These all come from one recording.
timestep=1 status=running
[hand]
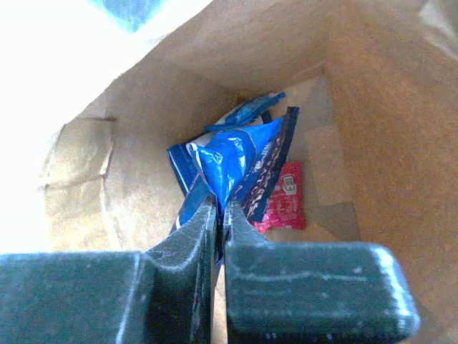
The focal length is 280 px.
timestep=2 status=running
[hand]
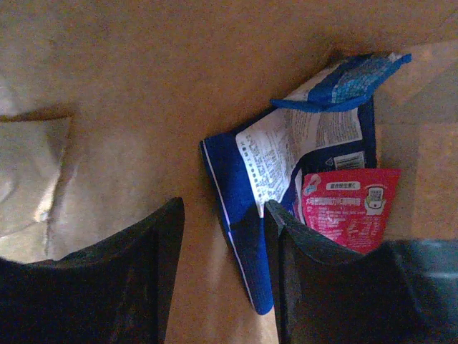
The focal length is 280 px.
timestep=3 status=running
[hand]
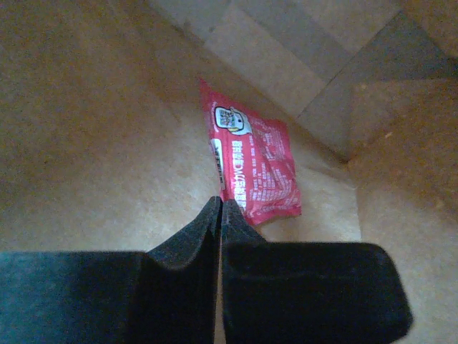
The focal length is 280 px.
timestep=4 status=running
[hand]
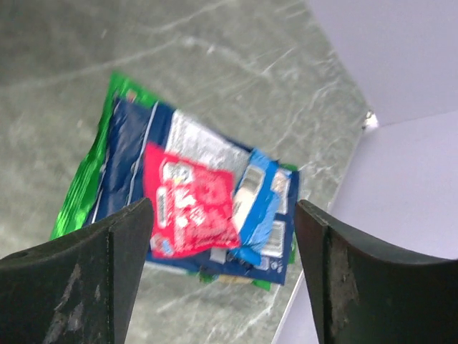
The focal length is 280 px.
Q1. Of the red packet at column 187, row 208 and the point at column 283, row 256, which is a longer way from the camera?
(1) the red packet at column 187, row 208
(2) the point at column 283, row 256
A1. (2)

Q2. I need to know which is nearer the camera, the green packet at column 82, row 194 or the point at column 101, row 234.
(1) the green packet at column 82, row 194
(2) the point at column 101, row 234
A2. (2)

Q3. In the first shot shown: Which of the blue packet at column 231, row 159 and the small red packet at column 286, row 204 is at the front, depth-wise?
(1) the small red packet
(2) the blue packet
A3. (2)

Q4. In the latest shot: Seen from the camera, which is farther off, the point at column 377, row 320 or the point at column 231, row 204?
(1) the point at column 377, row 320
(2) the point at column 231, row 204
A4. (2)

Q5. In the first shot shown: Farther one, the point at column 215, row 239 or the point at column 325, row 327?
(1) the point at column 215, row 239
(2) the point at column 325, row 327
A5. (1)

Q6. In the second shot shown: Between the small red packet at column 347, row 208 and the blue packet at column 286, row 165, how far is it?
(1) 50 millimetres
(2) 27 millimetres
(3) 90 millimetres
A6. (3)

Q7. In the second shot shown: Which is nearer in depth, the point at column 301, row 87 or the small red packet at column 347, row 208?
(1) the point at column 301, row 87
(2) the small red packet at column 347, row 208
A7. (1)

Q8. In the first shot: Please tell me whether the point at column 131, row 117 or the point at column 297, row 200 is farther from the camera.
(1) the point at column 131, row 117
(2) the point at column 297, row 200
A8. (2)

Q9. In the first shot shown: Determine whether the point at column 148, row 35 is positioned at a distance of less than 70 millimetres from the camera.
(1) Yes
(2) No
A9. (2)

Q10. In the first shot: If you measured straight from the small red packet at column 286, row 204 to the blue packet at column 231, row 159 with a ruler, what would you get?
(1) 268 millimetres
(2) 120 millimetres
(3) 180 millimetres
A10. (1)

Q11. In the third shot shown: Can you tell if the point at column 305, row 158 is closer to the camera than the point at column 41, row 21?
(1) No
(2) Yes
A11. (1)

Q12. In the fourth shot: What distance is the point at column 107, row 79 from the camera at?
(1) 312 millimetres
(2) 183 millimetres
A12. (1)

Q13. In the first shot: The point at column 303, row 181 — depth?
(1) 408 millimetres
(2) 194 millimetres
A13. (1)

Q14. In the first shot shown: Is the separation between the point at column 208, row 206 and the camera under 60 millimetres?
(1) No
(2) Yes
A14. (1)

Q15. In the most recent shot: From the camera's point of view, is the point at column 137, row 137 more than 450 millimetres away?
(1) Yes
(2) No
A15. (2)

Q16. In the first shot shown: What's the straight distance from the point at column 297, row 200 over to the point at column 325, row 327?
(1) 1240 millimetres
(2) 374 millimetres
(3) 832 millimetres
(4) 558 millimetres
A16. (2)

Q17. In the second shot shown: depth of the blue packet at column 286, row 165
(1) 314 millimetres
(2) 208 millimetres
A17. (2)

